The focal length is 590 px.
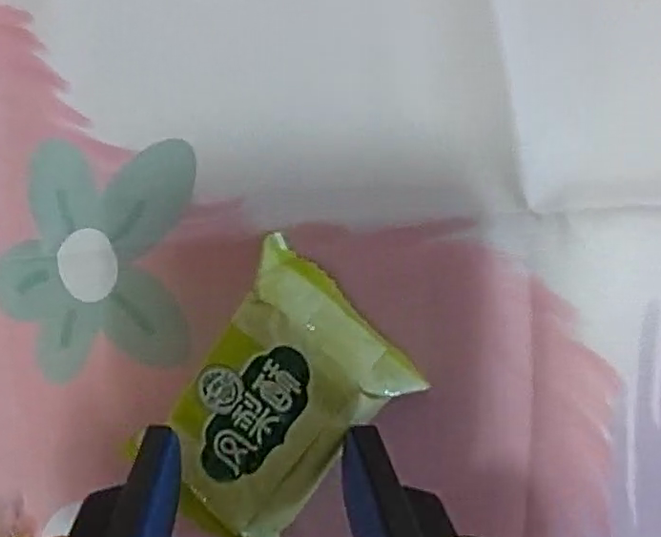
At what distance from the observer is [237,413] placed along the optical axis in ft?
0.413

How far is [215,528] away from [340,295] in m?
0.064

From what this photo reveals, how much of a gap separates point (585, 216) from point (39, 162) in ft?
0.484

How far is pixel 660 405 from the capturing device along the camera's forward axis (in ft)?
0.392

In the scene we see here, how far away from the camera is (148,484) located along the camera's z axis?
0.094 m

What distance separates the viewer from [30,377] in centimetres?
15.9

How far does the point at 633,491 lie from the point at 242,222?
0.386 ft

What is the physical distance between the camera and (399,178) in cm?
13.2

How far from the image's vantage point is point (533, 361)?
0.126 metres

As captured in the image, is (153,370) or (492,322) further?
(153,370)

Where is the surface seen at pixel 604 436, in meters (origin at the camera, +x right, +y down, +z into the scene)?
(0.065, 0.038, 0.123)

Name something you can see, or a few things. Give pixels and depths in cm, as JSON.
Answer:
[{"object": "green foil snack packet", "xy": [273, 417], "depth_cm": 12.4}]

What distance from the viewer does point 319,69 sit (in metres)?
0.135

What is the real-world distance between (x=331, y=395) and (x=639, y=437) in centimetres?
7.5

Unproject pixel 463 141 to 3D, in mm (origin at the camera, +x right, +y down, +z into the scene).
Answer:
(30, -29, 128)

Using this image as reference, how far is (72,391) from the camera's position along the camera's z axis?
6.10 inches
